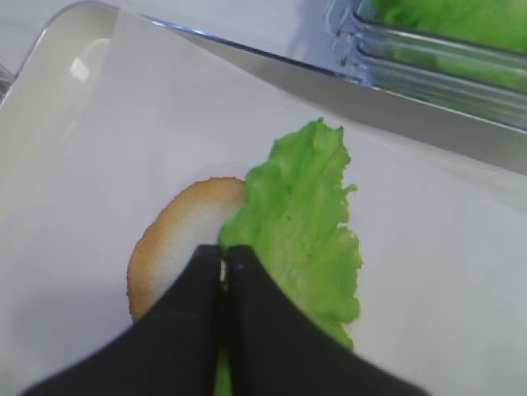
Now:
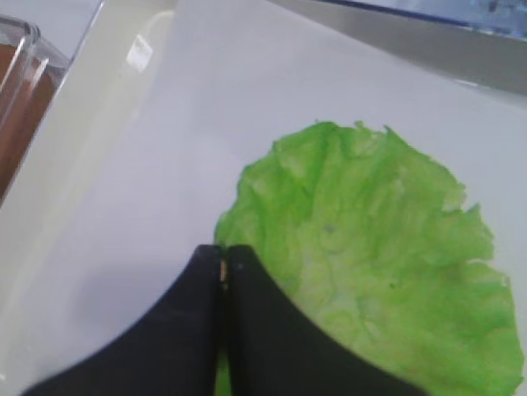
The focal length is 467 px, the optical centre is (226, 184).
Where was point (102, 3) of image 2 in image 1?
[45, 29]
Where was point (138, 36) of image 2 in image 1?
[77, 59]
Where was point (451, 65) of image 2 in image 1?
[323, 102]
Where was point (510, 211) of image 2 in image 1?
[359, 213]
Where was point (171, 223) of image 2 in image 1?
[102, 221]
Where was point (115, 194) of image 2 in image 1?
[52, 196]
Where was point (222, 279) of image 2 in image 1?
on the gripper
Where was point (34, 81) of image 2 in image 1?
out of view
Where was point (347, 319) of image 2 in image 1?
hidden
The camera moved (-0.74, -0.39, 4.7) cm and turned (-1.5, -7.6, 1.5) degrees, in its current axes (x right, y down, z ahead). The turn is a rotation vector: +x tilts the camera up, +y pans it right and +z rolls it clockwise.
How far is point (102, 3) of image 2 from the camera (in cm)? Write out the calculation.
Match in image 1: (45, 29)
Lens distortion: small
With the camera's turn undone = (45, 29) rotated by (1.5, 7.6, -1.5) degrees = (108, 26)
Parallax in y = 26 − 3 = 23 px
Pixels from centre = 26 − 184 = -158 px
Depth = (focal length × move down − pixels from centre × move ahead) / parallax = (467 × (-0.39) − (-158) × 4.7) / 23 = (-182.13 − (-742.6)) / 23 = 560.47 / 23 = 24.4 cm
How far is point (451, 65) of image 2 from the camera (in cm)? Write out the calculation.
Match in image 1: (323, 102)
Lens distortion: small
With the camera's turn undone = (323, 102) rotated by (1.5, 7.6, -1.5) degrees = (388, 83)
Parallax in x = 388 − 451 = -63 px
Pixels from centre = 388 − 226 = 162 px
Depth = (focal length × move right − pixels from centre × move ahead) / parallax = (467 × (-0.74) − 162 × 4.7) / (-63) = (-345.58 − 761.4) / (-63) = -1106.98 / (-63) = 17.6 cm
